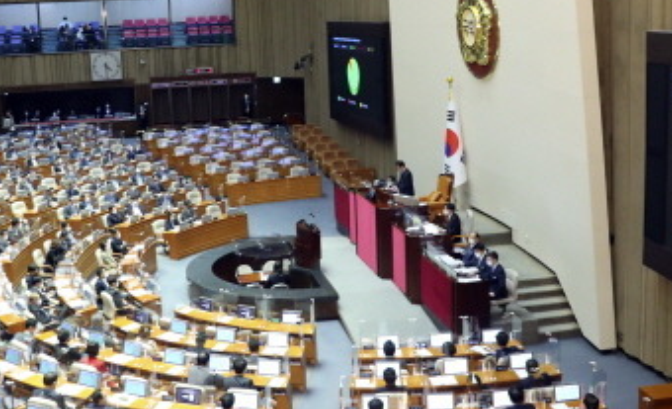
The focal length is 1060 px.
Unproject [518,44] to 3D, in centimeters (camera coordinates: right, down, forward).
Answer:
(304, -267, 1772)

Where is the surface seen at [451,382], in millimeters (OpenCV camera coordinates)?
(1492, 2298, 13837)

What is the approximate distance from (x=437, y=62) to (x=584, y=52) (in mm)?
6806

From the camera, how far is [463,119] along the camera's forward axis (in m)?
20.9

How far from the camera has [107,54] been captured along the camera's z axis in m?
38.8

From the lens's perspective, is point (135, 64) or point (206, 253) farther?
point (135, 64)

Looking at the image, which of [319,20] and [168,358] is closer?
[168,358]

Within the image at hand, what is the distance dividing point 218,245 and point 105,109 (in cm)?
1854

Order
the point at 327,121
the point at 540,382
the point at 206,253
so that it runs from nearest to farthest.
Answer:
1. the point at 540,382
2. the point at 206,253
3. the point at 327,121

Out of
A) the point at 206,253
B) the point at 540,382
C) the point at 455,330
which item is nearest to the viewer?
the point at 540,382

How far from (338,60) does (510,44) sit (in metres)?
12.7

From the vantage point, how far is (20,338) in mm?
15036

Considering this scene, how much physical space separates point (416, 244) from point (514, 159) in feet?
7.56

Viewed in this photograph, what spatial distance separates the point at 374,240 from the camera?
65.6ft

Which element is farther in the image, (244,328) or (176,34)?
(176,34)

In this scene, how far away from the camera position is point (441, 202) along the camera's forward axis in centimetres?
2068

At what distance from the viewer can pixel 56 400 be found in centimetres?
1254

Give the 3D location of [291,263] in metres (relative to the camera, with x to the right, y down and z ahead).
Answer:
(-0.85, 1.12, 20.19)

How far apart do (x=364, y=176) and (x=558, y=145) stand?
13010 millimetres

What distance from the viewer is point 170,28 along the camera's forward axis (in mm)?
39517

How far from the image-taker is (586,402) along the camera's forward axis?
12461mm

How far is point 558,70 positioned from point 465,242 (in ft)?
11.2

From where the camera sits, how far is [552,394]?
1277cm
